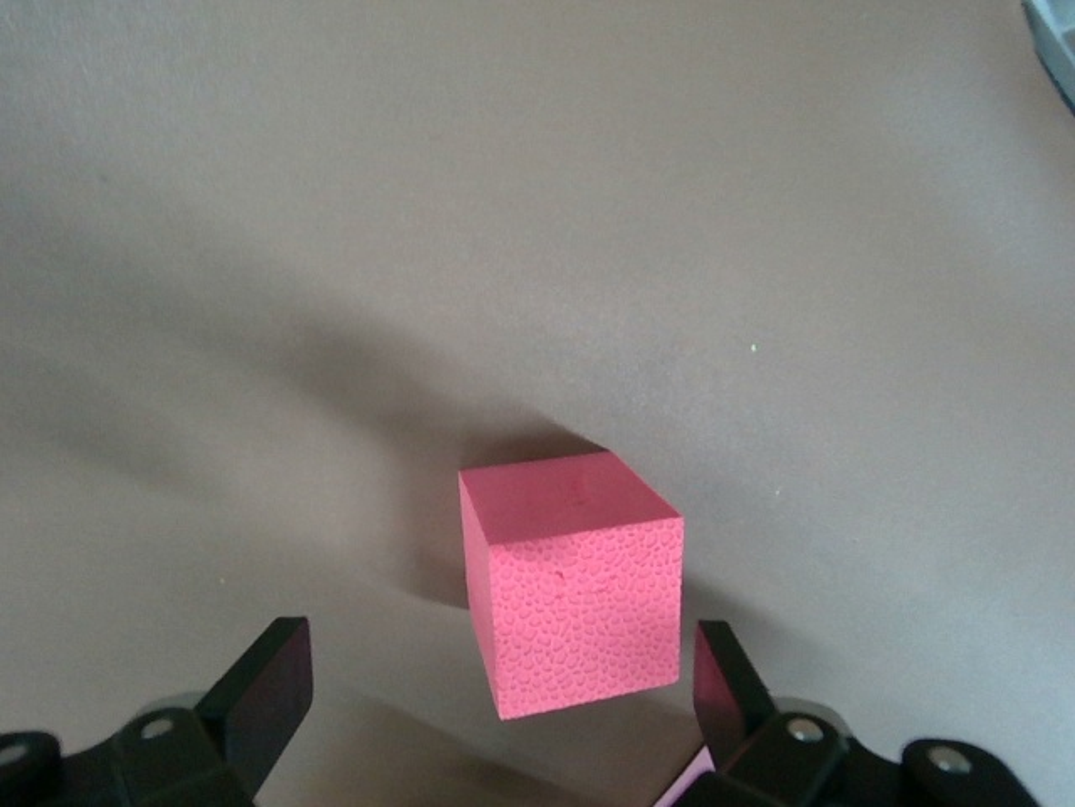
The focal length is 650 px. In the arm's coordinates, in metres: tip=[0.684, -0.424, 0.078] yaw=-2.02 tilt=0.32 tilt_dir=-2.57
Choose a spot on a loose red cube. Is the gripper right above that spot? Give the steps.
Loose red cube: pixel (576, 580)
Where the gripper would land: (481, 600)
Offset right in the image ~ 0.028 m
Offset up in the image ~ 0.005 m
Image right, in the arm's axes = (cos(yaw), sin(yaw)) = (cos(-2.02), sin(-2.02)) = (-0.434, -0.901)
Image up, in the arm's axes = (-sin(yaw), cos(yaw)) = (0.901, -0.434)
Move = offset right * image right + offset up * image up = 0.028 * (-0.434, -0.901) + 0.005 * (0.901, -0.434) = (-0.008, -0.027) m
Target = tip + move = (0.684, -0.424) + (-0.008, -0.027) = (0.676, -0.451) m
Length of the move = sqrt((-0.008)**2 + (-0.027)**2) = 0.028 m
Lined up (within 0.02 m)? 0.028 >= 0.02, so no
